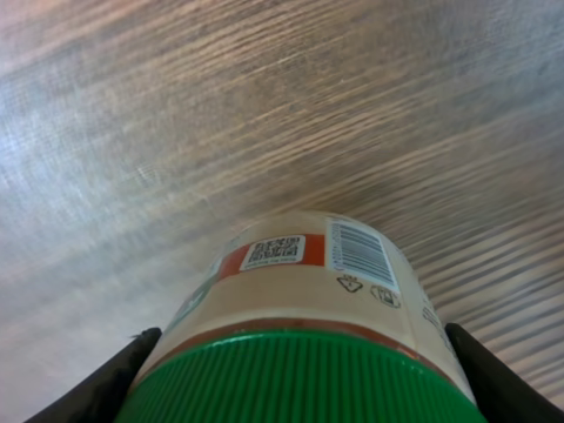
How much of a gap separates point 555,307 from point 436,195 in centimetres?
8.3

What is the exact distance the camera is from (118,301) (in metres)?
0.157

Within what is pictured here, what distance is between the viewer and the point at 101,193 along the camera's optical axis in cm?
14.6

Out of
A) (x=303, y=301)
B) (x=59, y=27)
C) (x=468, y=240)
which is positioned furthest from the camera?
(x=468, y=240)

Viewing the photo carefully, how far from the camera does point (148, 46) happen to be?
13.3 cm

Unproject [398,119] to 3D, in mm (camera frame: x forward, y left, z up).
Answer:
(142, -44, 35)

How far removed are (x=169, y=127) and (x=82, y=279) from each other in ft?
0.229

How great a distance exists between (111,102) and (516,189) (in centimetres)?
16.1

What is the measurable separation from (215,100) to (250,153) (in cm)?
2.2

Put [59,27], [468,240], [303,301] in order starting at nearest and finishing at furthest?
[303,301] → [59,27] → [468,240]

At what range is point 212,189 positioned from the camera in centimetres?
14.7

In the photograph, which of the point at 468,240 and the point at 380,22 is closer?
the point at 380,22

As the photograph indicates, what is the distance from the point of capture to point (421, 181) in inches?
5.88

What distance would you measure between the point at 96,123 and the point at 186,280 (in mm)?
67

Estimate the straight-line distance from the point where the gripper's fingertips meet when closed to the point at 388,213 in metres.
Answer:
0.076

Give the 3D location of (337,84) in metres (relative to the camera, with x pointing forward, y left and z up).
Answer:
(0.138, -0.020, 0.047)

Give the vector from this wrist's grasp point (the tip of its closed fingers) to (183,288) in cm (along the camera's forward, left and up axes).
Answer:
(6.2, 4.5, 0.3)

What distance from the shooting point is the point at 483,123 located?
14.4 cm

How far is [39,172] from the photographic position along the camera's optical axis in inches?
5.63

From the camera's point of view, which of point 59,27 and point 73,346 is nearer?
point 59,27

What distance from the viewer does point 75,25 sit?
0.430 ft

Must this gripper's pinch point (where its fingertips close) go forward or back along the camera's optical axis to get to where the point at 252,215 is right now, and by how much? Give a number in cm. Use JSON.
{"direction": "forward", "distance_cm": 5.5}

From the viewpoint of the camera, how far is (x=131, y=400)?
2.57 inches

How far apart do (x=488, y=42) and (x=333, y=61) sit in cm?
5.9

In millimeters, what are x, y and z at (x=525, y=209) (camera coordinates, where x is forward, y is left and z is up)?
(154, -103, 1)

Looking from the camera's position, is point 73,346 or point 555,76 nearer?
point 555,76

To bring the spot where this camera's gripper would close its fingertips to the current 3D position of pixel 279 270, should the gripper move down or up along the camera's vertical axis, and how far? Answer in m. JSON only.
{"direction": "up", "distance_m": 0.022}
